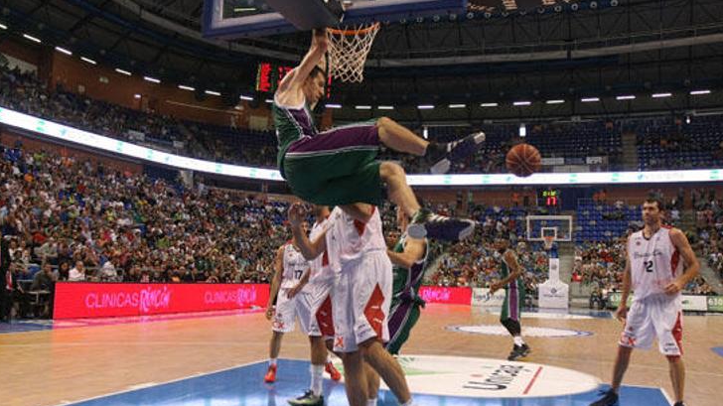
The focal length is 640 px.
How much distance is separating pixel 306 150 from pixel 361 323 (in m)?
1.23

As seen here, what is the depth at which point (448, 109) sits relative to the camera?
148 feet

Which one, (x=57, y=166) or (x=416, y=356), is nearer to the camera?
(x=416, y=356)

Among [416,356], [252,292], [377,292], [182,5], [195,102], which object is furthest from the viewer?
[195,102]

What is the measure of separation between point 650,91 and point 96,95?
32903 mm

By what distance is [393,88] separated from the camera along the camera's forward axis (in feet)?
140

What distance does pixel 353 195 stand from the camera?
13.6 ft

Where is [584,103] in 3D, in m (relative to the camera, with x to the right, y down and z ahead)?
(15.10, -6.74, 43.77)

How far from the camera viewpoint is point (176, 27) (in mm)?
31523

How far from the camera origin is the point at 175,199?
32.1 m

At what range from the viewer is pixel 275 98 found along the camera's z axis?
13.7 ft

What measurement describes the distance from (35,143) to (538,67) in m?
27.8

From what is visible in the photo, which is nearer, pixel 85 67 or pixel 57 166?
pixel 57 166

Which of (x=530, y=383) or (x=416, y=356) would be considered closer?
(x=530, y=383)

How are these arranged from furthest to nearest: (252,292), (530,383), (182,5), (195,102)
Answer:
(195,102) > (182,5) > (252,292) > (530,383)

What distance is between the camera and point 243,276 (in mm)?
26273

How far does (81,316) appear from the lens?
50.3ft

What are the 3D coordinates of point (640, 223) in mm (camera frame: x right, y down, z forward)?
(15314, 1144, 35728)

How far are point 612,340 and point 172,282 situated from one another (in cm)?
1251

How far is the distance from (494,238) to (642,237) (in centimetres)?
3102

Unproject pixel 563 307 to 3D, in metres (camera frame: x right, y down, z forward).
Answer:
(8.70, 4.50, 27.90)

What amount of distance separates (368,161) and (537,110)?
42523mm

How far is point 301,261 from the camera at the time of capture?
8.28 meters
